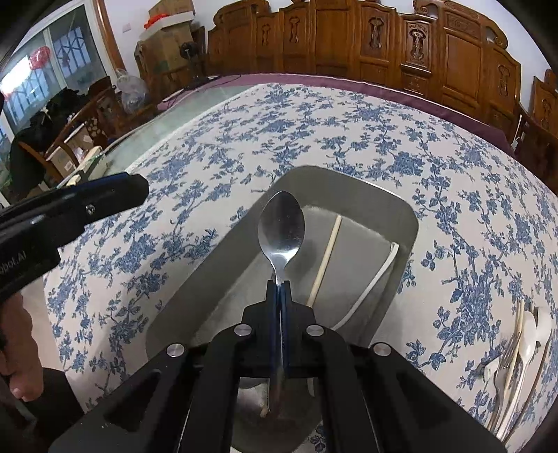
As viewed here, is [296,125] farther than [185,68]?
No

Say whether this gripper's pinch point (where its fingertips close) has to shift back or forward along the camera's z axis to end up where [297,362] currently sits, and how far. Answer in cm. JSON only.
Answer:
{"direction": "back", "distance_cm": 6.3}

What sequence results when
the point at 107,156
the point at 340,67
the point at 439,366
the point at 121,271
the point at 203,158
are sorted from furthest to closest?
the point at 340,67, the point at 107,156, the point at 203,158, the point at 121,271, the point at 439,366

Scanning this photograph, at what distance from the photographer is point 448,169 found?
0.784 ft

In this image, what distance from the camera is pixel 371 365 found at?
0.06m

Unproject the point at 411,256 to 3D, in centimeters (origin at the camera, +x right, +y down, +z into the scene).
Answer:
(12.9, 2.1, 17.8)

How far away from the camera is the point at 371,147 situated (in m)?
0.28

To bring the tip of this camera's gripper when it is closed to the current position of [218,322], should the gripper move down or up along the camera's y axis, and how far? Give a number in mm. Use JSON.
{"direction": "down", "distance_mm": 38}

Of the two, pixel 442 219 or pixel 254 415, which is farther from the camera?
pixel 442 219

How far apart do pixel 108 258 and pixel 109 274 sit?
3.0 centimetres

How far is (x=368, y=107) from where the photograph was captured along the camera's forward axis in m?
0.38

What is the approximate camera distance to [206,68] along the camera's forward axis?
4.312 ft

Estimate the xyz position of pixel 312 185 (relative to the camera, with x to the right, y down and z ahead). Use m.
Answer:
(0.033, -0.048, 0.202)

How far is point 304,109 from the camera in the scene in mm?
388

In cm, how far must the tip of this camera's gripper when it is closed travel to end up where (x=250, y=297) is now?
5.8

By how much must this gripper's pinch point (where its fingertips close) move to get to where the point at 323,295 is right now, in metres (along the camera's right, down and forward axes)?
(0.036, 0.013, 0.041)

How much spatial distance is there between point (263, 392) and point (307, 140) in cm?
32.6

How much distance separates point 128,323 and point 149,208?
0.554ft

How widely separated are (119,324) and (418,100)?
115.7cm

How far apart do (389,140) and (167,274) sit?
36.8 centimetres

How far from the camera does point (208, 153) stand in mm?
328

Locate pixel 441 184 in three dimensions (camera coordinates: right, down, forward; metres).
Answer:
(0.222, -0.069, 0.224)

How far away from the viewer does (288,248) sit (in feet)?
0.43

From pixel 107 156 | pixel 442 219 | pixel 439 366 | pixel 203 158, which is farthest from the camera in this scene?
pixel 107 156

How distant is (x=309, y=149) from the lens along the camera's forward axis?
0.30 meters

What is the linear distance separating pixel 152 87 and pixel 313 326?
5.980 ft
